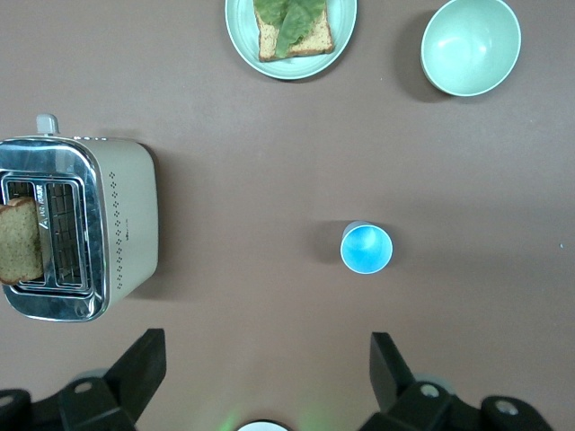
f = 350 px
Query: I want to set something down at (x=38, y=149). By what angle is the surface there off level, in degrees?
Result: 8 degrees
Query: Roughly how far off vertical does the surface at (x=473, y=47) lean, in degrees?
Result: 76 degrees
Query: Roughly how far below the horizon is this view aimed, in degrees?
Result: 78 degrees
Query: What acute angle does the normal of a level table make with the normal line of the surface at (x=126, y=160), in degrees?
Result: 89 degrees
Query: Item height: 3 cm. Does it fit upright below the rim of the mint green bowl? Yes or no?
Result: yes
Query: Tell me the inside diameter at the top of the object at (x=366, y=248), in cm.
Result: 7 cm
